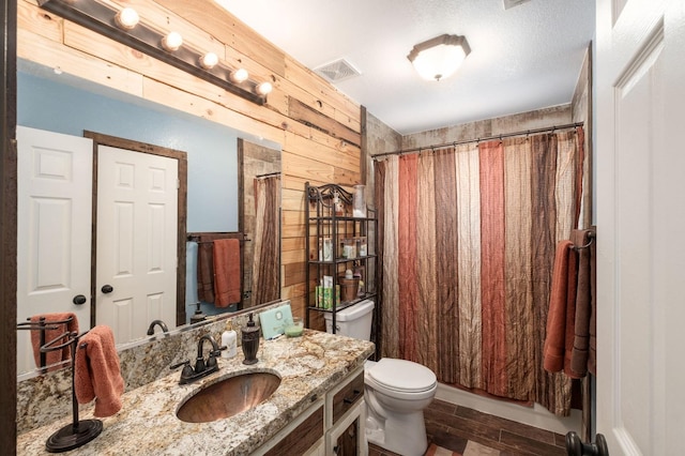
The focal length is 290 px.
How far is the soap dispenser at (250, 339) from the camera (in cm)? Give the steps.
Endpoints: (250, 312), (250, 365)
Actual span ≈ 22.1 cm
Span in pixels = 365 - 312 = 53 px
Distance from the camera = focal length × actual span / span in pixels = 290 × 22.1 / 53 = 120.9 cm
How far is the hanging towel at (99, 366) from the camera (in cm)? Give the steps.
Endpoints: (99, 325), (99, 418)
Actual span ≈ 24.6 cm
Span in pixels = 418 - 325 = 93 px
Distance from the camera = focal length × actual span / span in pixels = 290 × 24.6 / 93 = 76.7 cm
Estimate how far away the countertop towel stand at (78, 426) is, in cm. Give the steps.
Endpoints: (71, 332), (74, 449)
Actual span ≈ 31.1 cm
Span in pixels = √((74 - 71)² + (449 - 332)²) = 117 px
Distance from the camera = focal length × actual span / span in pixels = 290 × 31.1 / 117 = 77.1 cm
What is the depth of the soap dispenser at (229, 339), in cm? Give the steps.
Endpoints: (229, 319), (229, 358)
Actual span ≈ 17.3 cm
Span in pixels = 358 - 319 = 39 px
Distance from the camera = focal length × actual span / span in pixels = 290 × 17.3 / 39 = 128.6 cm
